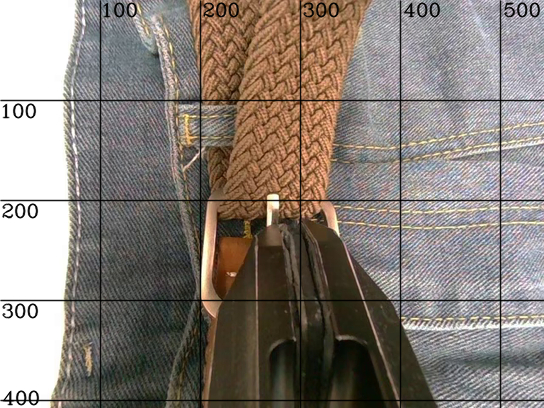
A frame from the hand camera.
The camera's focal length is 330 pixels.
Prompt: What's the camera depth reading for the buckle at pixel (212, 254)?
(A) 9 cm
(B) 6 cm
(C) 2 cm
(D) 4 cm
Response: (A)

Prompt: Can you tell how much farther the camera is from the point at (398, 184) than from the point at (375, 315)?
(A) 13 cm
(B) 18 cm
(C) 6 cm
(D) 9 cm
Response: (C)

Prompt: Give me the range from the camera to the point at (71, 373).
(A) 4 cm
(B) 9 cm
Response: (B)

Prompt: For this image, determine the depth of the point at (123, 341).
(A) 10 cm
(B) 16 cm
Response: (A)

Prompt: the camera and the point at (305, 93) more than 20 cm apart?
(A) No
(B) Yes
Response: (A)

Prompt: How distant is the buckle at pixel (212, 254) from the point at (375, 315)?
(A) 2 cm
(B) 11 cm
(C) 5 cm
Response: (C)

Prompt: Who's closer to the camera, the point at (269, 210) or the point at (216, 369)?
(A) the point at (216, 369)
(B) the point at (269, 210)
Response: (A)

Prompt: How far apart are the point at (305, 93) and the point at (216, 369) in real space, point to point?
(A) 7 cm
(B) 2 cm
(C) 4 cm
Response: (A)

